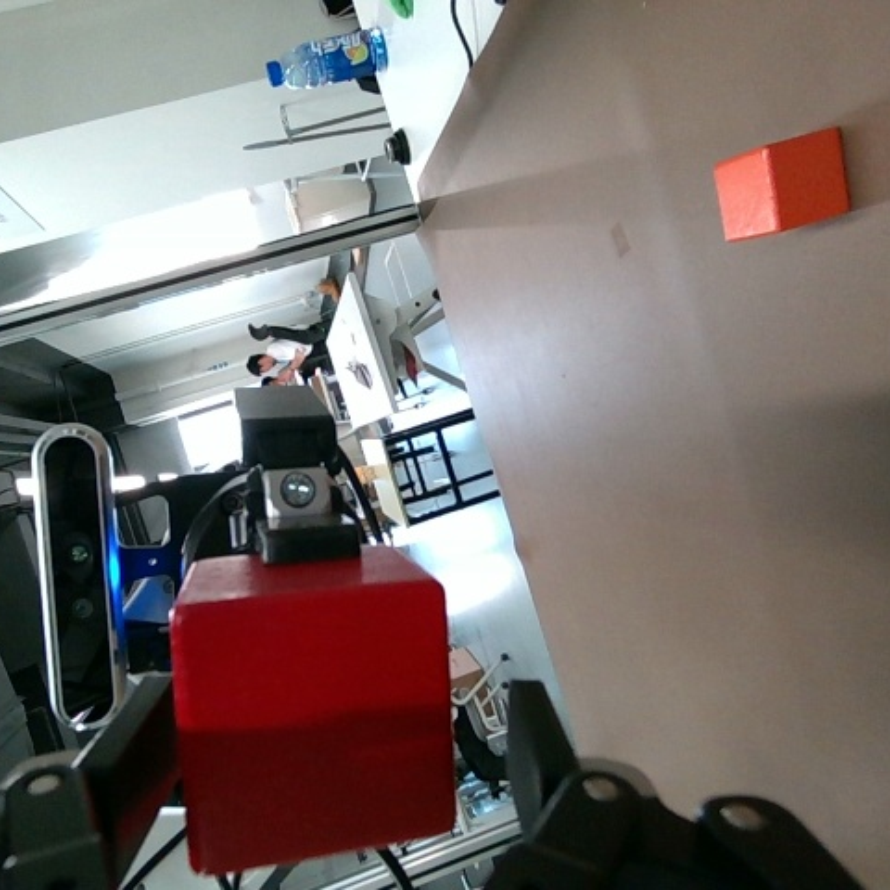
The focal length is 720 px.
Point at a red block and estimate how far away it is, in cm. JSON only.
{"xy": [308, 707], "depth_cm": 14.6}
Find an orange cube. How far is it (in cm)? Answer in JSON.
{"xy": [783, 182], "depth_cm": 40.9}
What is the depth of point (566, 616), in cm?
121.0
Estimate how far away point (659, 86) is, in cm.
55.5
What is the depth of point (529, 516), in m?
1.253
